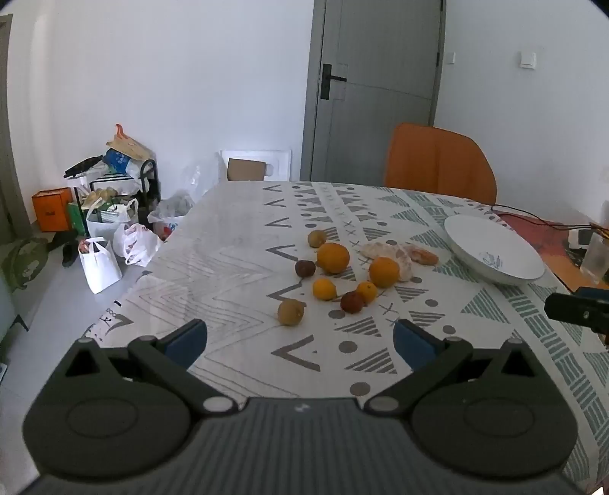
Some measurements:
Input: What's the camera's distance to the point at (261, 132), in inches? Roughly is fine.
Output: 66 inches
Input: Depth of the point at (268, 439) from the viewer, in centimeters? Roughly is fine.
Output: 5 centimeters
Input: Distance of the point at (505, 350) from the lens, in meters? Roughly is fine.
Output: 0.07 meters
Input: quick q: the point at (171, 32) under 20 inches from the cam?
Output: no
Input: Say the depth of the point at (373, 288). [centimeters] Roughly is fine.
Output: 32 centimeters
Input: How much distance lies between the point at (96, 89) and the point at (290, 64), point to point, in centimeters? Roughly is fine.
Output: 138 centimeters
